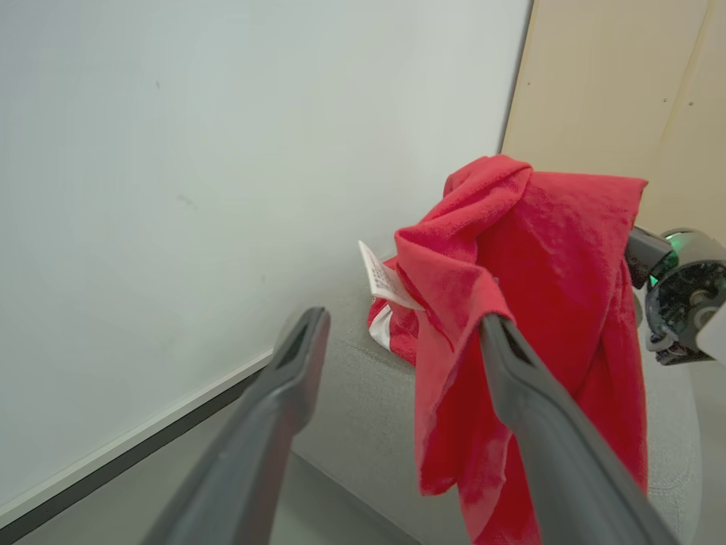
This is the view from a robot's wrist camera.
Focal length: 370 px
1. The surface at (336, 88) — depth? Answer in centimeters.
about 75.5 cm
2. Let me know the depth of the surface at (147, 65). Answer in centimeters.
about 49.5 cm
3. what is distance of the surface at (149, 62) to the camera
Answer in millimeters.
about 495 mm
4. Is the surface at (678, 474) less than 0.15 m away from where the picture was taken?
no
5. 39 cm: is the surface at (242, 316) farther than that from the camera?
yes
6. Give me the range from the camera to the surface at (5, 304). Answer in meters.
about 0.445 m
